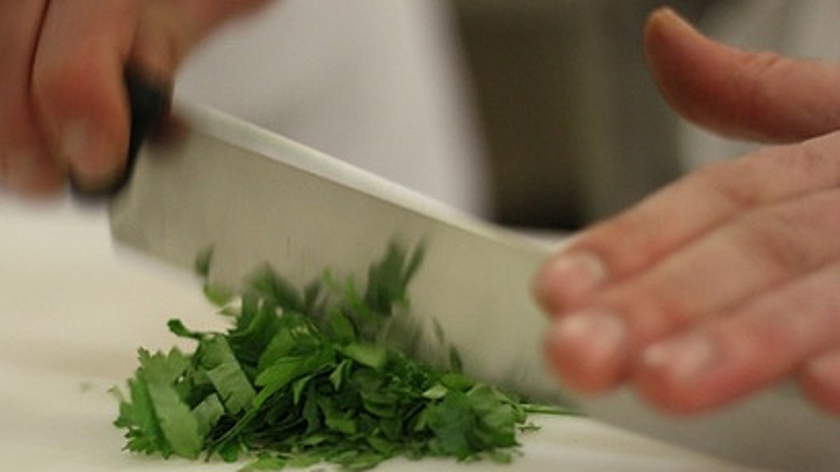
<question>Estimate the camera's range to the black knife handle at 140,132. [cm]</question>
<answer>47.7 centimeters</answer>
